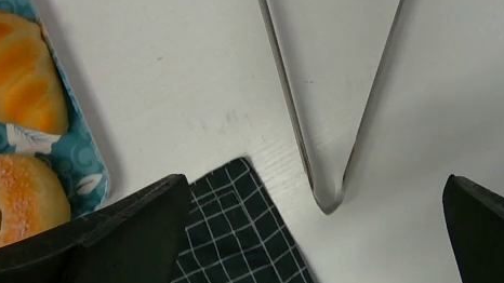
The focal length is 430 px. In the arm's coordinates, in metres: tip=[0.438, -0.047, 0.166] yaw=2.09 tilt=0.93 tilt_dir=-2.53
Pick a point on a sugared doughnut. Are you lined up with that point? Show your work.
Sugared doughnut: at (20, 202)
Spot straight below the gripper: (343, 169)
Gap right in the image ≈ -0.222 m
Gap up in the image ≈ -0.023 m
Image right, in the arm's axes = (cos(yaw), sin(yaw)) = (cos(2.09), sin(2.09)) = (-0.496, 0.868)
Image up, in the arm's axes = (-sin(yaw), cos(yaw)) = (-0.868, -0.496)
Move = gap right × image right + gap up × image up = -0.222 × (-0.496, 0.868) + (-0.023) × (-0.868, -0.496) = (0.130, -0.181) m
Goal = tip + move = (0.438, -0.047) + (0.130, -0.181) = (0.568, -0.228) m
Distance to move = √(0.130² + (-0.181)²) = 0.223 m
Lined up (within 0.02 m)? 0.223 ≥ 0.02, so no
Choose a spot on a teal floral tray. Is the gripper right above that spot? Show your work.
Teal floral tray: at (73, 156)
Spot straight below the gripper: (343, 169)
Gap right in the image ≈ -0.214 m
Gap up in the image ≈ 0.009 m
Image right, in the arm's axes = (cos(yaw), sin(yaw)) = (cos(2.09), sin(2.09)) = (-0.496, 0.868)
Image up, in the arm's axes = (-sin(yaw), cos(yaw)) = (-0.868, -0.496)
Move = gap right × image right + gap up × image up = -0.214 × (-0.496, 0.868) + 0.009 × (-0.868, -0.496) = (0.098, -0.190) m
Goal = tip + move = (0.438, -0.047) + (0.098, -0.190) = (0.536, -0.237) m
Distance to move = √(0.098² + (-0.190)²) = 0.214 m
Lined up (within 0.02 m)? 0.214 ≥ 0.02, so no
